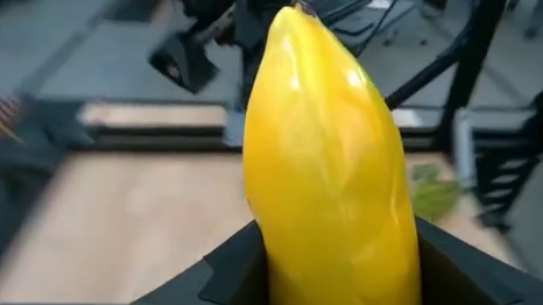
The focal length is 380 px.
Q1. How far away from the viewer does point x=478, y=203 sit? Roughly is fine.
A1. It's about 0.64 m away.

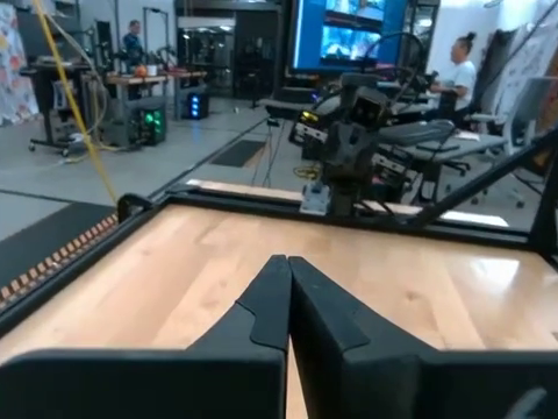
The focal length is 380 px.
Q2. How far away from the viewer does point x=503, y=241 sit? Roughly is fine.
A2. It's about 0.73 m away.

